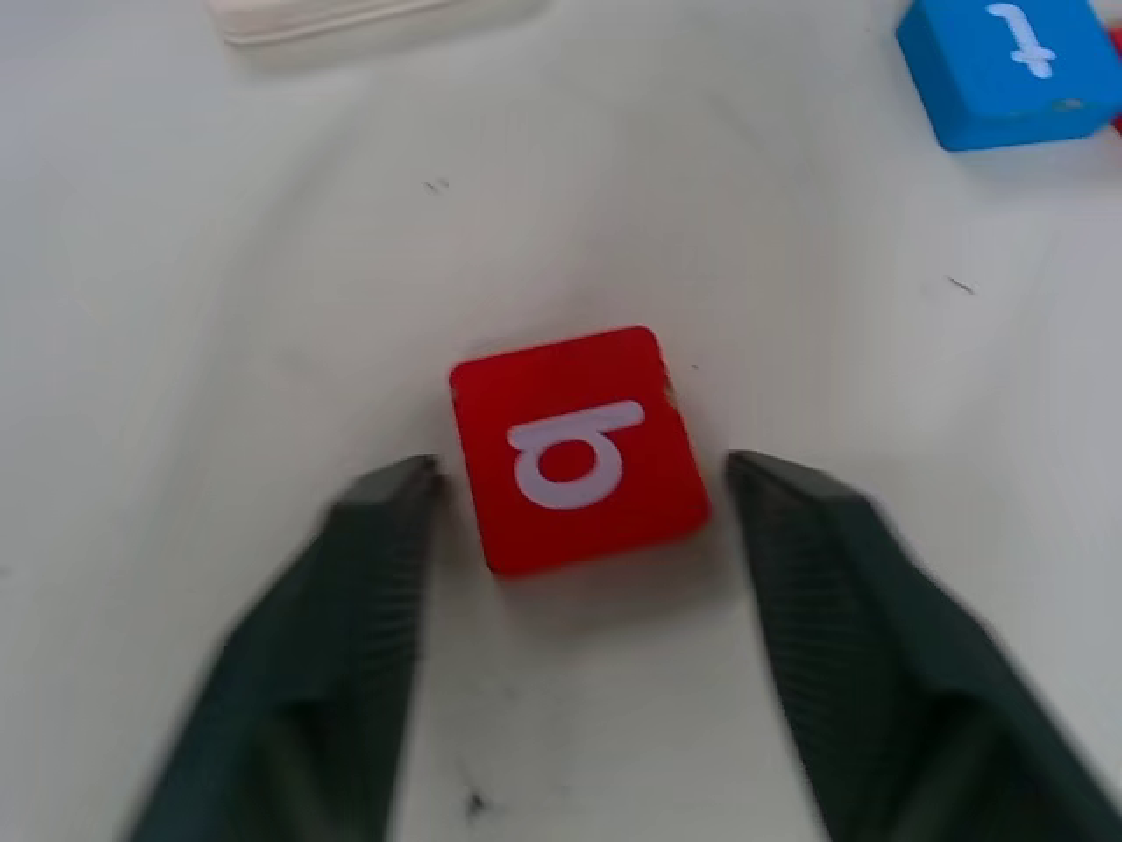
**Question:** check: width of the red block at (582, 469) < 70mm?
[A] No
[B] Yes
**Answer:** [B] Yes

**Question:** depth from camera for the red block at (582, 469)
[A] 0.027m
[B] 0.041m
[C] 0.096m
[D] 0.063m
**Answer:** [C] 0.096m

